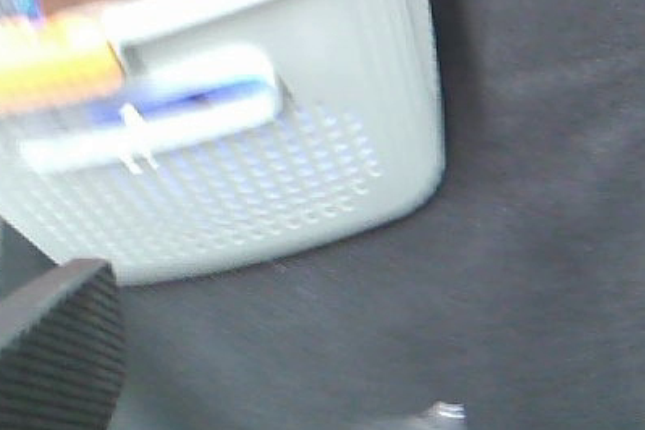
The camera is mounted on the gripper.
Along the approach vector, what's the offset from the TCP to the grey perforated basket located at column 296, row 141, in cm?
23.8 cm
With respect to the gripper, is the grey perforated basket located at column 296, row 141 located on the left or on the right?
left
